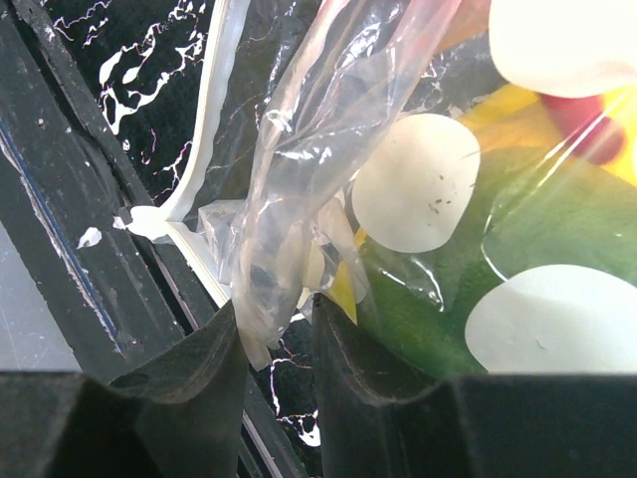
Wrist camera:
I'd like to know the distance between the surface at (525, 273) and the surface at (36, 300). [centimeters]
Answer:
approx 36.4 cm
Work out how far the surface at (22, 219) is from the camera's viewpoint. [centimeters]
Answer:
The camera is 32.4 cm from the surface at (22, 219).
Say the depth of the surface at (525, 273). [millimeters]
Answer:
About 130 mm from the camera.
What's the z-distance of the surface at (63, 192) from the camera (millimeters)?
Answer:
Close to 303 mm.
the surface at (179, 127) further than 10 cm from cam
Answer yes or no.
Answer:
Yes
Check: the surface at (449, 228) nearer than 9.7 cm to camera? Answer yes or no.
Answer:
No
